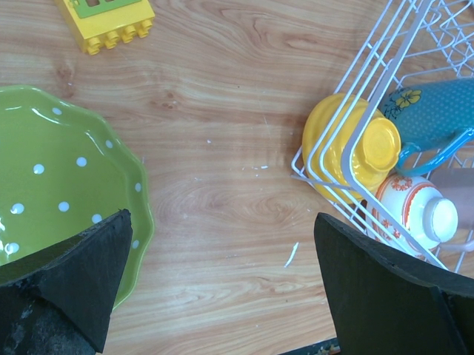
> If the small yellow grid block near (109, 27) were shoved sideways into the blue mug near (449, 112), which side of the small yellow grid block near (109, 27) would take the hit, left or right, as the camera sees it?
right
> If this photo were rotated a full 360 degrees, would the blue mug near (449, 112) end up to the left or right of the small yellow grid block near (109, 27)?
right
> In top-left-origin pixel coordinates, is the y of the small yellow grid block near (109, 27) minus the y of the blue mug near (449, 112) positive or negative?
negative
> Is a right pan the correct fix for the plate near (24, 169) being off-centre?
no
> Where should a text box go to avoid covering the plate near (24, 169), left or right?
right
